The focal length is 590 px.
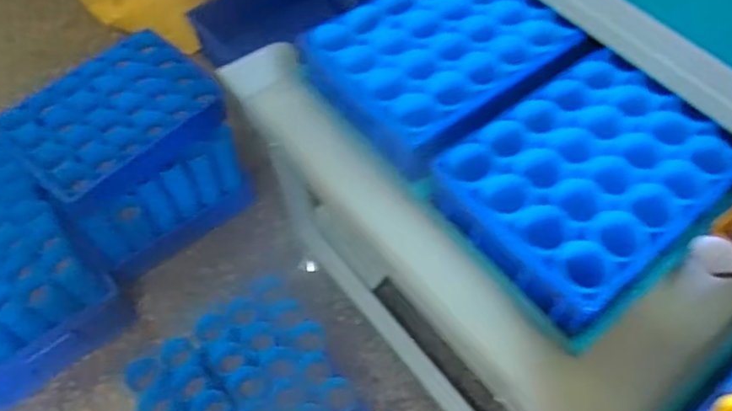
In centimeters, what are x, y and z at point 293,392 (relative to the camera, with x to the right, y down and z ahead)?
(-12.8, 33.4, 107.2)

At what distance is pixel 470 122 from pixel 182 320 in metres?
0.88

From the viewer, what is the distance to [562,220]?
2.329 feet

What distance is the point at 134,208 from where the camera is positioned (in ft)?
4.51

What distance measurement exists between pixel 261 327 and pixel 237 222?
17.69 inches

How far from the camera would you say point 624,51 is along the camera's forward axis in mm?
860

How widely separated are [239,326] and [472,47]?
0.68 meters

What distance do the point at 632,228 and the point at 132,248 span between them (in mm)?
1124

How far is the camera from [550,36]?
2.992 ft

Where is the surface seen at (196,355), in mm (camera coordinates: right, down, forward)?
(-316, 283, 1145)

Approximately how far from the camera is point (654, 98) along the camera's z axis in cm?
83.0

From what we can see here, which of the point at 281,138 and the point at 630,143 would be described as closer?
the point at 630,143

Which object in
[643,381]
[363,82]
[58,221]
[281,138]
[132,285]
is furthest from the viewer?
[132,285]

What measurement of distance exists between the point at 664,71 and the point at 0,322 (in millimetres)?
1308

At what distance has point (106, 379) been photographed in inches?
55.46

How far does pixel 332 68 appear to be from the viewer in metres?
0.92

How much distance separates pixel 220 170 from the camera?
156.8cm

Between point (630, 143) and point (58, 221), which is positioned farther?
point (58, 221)

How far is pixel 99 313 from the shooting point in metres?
1.37

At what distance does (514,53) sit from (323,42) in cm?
30.1

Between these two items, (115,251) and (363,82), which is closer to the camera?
(363,82)

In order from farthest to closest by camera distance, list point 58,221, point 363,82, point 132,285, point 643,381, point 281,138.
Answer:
point 132,285 > point 58,221 > point 281,138 > point 363,82 > point 643,381

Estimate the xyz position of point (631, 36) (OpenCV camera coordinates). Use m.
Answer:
(0.389, -0.248, 0.840)
